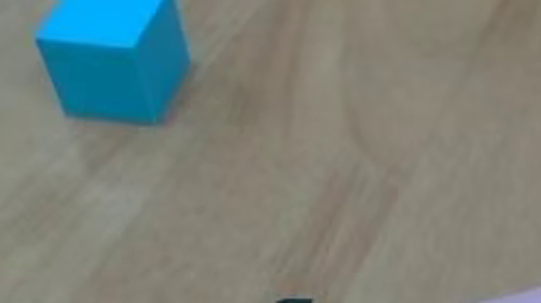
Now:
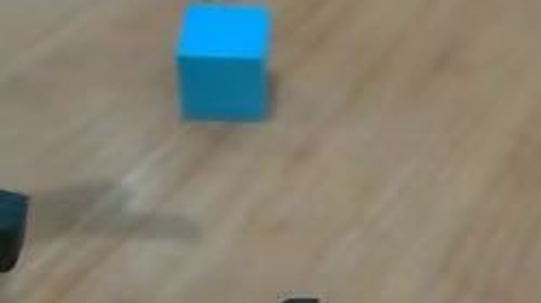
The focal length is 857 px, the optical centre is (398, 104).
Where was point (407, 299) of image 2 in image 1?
out of view
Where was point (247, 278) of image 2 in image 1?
out of view
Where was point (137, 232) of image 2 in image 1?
out of view
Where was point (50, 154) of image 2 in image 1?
out of view
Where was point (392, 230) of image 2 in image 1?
out of view
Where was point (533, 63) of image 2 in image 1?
out of view
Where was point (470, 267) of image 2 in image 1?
out of view
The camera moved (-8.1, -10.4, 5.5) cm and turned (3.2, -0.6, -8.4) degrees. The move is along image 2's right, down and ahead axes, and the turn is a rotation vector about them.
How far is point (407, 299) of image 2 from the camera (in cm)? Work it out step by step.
In image 1: out of view, so can't triangulate
Depth by eye ≈ 25.9 cm
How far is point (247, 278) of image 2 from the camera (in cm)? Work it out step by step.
In image 1: out of view, so can't triangulate
Depth by eye ≈ 26.0 cm
